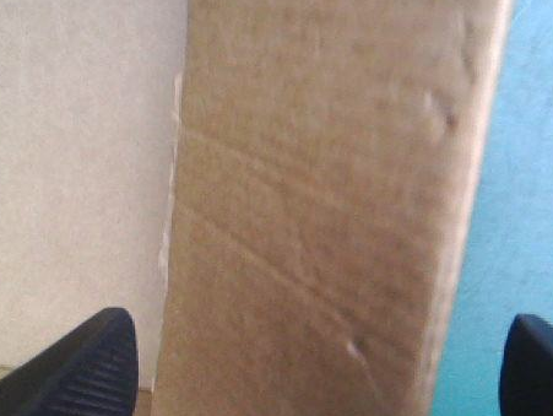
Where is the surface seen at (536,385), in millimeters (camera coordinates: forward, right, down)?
(103, 45, 31)

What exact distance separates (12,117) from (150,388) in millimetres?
110

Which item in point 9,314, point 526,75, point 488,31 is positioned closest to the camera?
point 488,31

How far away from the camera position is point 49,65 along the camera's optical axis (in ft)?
0.699

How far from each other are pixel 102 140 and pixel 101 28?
0.124 feet

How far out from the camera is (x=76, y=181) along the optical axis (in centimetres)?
22.1

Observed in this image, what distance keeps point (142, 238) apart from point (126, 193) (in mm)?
17

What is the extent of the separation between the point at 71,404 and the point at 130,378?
1.00 inches

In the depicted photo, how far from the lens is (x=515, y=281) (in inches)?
8.21

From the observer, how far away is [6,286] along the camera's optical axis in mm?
233

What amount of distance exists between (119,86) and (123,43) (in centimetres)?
1.4

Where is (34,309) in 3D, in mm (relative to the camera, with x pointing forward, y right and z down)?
(234, -89, 38)

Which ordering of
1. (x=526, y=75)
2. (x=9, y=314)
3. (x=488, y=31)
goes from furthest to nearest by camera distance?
(x=9, y=314), (x=526, y=75), (x=488, y=31)

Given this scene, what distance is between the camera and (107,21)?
8.15 inches

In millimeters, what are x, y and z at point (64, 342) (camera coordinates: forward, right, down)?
(104, -35, 22)

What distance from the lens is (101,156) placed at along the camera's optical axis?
218mm

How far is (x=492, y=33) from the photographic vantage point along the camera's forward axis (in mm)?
95

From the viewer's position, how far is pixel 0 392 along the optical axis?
0.089m

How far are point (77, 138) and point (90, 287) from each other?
2.17 inches

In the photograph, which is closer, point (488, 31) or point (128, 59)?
point (488, 31)

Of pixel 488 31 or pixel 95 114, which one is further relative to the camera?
pixel 95 114

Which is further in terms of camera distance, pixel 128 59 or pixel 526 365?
pixel 128 59

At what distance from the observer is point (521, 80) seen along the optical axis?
0.193 metres
